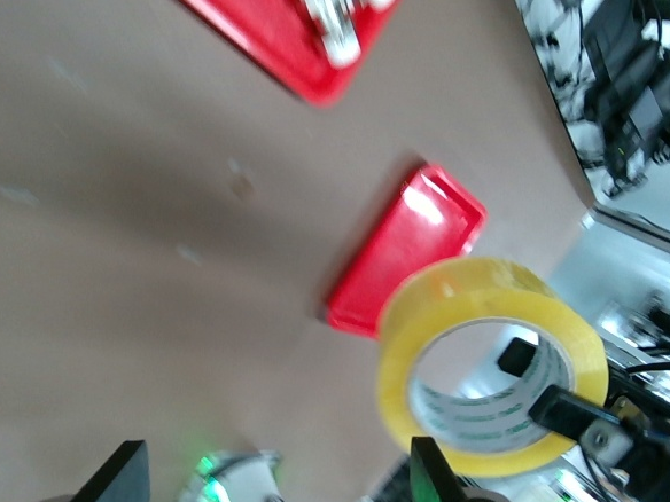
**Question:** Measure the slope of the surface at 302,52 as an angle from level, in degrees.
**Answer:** 1 degree

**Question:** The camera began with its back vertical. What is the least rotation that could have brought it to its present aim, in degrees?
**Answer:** 42 degrees

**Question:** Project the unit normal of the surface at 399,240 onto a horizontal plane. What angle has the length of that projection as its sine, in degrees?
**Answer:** 0 degrees

